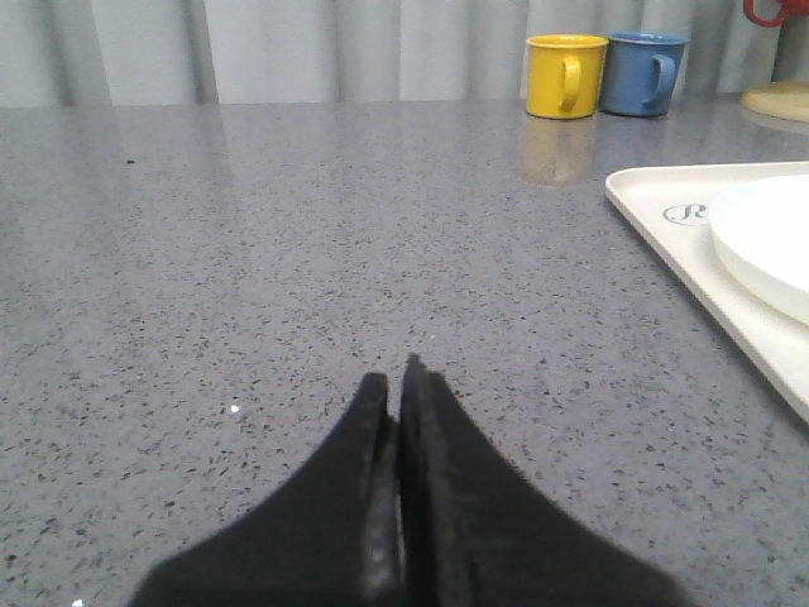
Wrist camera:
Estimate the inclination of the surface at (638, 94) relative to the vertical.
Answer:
around 5°
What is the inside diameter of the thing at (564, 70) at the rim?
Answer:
around 0.07 metres
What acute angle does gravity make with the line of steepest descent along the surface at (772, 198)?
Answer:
around 47°
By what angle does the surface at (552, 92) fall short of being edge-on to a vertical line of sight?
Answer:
around 6°
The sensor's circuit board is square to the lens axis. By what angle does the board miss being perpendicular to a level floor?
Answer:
around 30°
